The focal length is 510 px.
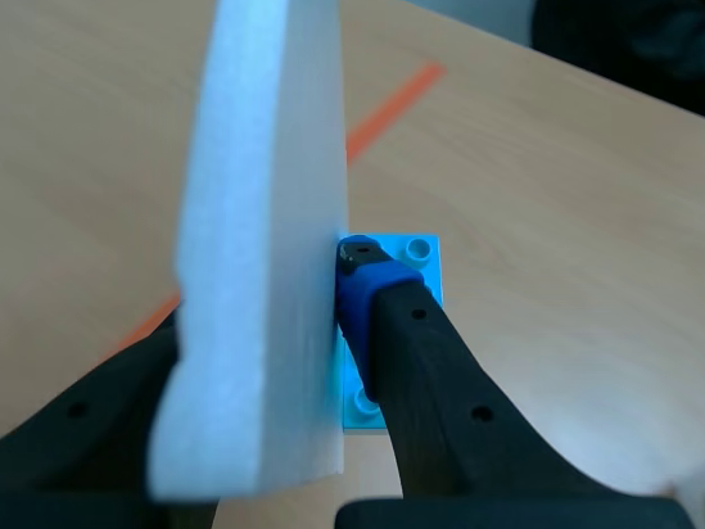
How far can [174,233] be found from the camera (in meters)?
0.355

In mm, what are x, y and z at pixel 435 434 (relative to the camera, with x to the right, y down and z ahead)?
(11, 23, 68)

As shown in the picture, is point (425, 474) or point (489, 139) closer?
point (425, 474)

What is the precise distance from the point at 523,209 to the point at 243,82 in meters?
0.363

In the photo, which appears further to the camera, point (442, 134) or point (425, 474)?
point (442, 134)

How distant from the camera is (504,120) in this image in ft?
1.506

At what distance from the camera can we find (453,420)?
0.217ft

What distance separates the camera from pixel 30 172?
0.377 meters

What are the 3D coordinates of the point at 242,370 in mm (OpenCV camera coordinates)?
(-13, 12, 59)

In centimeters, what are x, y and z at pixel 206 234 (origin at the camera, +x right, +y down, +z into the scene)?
(-1.7, -0.4, 6.0)

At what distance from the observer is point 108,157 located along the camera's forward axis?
39.2 cm

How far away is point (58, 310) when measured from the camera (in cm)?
31.3

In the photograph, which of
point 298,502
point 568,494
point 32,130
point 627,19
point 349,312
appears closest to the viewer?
point 568,494

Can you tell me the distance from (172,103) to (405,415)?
42.2 centimetres

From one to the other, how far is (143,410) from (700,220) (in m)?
0.460

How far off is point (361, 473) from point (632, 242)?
10.75 inches

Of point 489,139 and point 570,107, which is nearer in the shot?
point 489,139

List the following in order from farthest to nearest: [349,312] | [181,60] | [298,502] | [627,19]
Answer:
[627,19] → [181,60] → [298,502] → [349,312]

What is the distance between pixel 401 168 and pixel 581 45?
450mm

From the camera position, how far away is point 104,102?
1.414 ft

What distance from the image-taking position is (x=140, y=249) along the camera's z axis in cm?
34.3

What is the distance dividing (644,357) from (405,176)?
216 millimetres

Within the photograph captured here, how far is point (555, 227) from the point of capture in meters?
0.384
